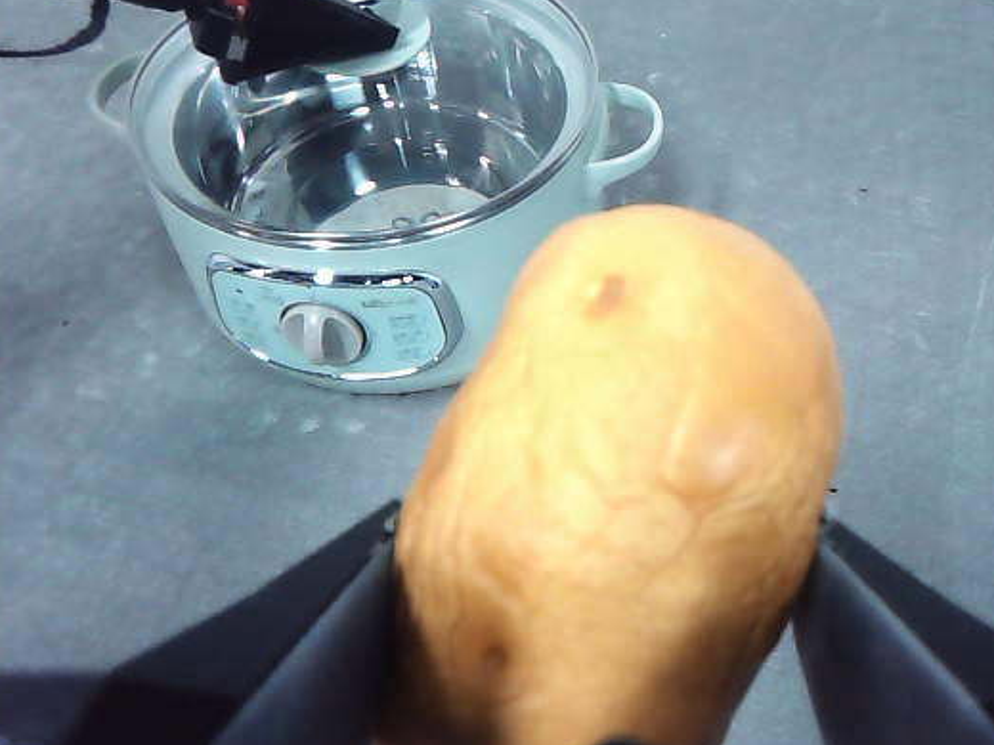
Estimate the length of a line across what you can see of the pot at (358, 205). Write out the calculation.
Actual size ~ 23.5 cm
Edge pixels: (188, 274), (593, 54)
Size in pixels = sqrt((593 - 188)**2 + (274 - 54)**2) = 461 px
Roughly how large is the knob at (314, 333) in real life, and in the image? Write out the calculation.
Actual size ~ 3.9 cm
Edge pixels: (282, 330), (364, 338)
Size in pixels = sqrt((364 - 282)**2 + (338 - 330)**2) = 82 px
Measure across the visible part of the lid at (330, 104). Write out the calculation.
Actual size ~ 23.7 cm
Edge pixels: (130, 125), (594, 78)
Size in pixels = sqrt((594 - 130)**2 + (125 - 78)**2) = 466 px
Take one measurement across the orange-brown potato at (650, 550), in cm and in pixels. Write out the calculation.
Actual size ~ 4.7 cm
Edge pixels: (429, 454), (787, 610)
Size in pixels = sqrt((787 - 429)**2 + (610 - 454)**2) = 391 px
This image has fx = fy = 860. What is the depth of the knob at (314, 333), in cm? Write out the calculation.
Distance from the camera = focal length * actual size / size in pixels = 860 * 3.9 / 82 = 40.9 cm
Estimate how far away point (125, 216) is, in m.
0.575
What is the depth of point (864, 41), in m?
0.706
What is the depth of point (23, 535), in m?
0.439
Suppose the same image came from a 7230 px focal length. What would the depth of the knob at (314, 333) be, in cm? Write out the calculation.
Distance from the camera = focal length * actual size / size in pixels = 7230 * 3.9 / 82 = 343.9 cm
